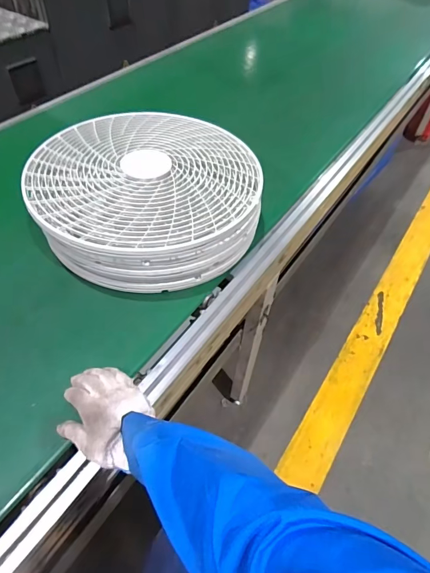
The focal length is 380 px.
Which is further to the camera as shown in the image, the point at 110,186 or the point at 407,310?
the point at 407,310

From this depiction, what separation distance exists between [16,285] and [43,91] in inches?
39.38

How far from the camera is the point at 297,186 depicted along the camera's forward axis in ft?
3.118

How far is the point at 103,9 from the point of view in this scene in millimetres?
1739

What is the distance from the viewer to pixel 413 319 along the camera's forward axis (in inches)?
65.47

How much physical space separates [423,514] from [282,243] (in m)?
1.022

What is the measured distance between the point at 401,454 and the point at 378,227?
1.184 metres

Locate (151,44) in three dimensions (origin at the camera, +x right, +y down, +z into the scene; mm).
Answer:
(-333, -1277, 2000)

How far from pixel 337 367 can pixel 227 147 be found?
3.470 feet

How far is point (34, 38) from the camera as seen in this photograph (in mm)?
1548

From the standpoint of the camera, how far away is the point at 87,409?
0.520 metres

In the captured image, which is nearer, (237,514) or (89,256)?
(237,514)

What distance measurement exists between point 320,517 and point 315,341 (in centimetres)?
139.6

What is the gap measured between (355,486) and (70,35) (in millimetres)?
2110

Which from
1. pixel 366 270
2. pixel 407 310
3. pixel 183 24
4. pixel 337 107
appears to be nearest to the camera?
pixel 337 107

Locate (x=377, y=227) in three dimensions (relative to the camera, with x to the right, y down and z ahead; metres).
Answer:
(0.865, -0.316, 2.024)

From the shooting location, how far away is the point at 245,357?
1.130 meters

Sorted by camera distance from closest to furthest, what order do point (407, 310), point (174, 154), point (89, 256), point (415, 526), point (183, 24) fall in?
point (89, 256) → point (174, 154) → point (415, 526) → point (407, 310) → point (183, 24)

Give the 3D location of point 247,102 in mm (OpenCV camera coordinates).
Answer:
(147, -841, 1731)

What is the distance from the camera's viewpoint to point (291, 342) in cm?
163.2

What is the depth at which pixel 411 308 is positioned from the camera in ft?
5.550

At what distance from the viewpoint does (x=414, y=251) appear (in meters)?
1.977
